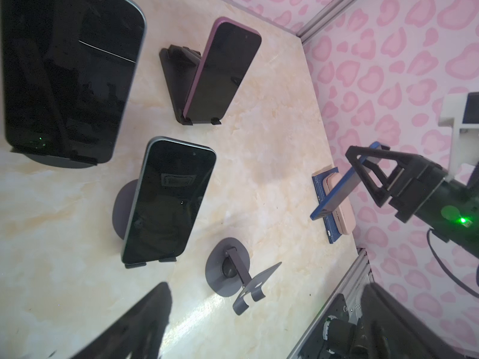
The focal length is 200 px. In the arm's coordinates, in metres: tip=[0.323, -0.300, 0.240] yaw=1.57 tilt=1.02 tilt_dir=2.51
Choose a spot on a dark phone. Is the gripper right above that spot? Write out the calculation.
Dark phone: at (73, 42)
Where the gripper would land: (142, 266)
Offset right in the image ≈ -0.093 m
Offset up in the image ≈ 0.150 m
Image right, in the arm's axes = (cos(yaw), sin(yaw)) = (cos(1.57), sin(1.57)) = (0.001, 1.000)
Image up, in the arm's axes = (-sin(yaw), cos(yaw)) = (-1.000, 0.001)
Move = offset right * image right + offset up * image up = -0.093 * (0.001, 1.000) + 0.150 * (-1.000, 0.001) = (-0.150, -0.093) m
Target = tip + move = (0.323, -0.300) + (-0.150, -0.093) = (0.173, -0.393) m
Length of the move = sqrt((-0.150)^2 + (-0.093)^2) = 0.176 m
Lined up (within 0.02 m)? 0.176 >= 0.02, so no
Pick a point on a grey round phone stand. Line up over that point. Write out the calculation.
Grey round phone stand: at (228, 259)
Where the gripper would land: (142, 266)
Offset right in the image ≈ 0.129 m
Offset up in the image ≈ 0.000 m
Image right, in the arm's axes = (cos(yaw), sin(yaw)) = (cos(1.57), sin(1.57)) = (0.001, 1.000)
Image up, in the arm's axes = (-sin(yaw), cos(yaw)) = (-1.000, 0.001)
Move = offset right * image right + offset up * image up = 0.129 * (0.001, 1.000) + 0.000 * (-1.000, 0.001) = (0.000, 0.129) m
Target = tip + move = (0.323, -0.300) + (0.000, 0.129) = (0.323, -0.171) m
Length of the move = sqrt(0.000^2 + 0.129^2) = 0.129 m
Lined up before moving (within 0.02 m)? 0.129 >= 0.02, so no
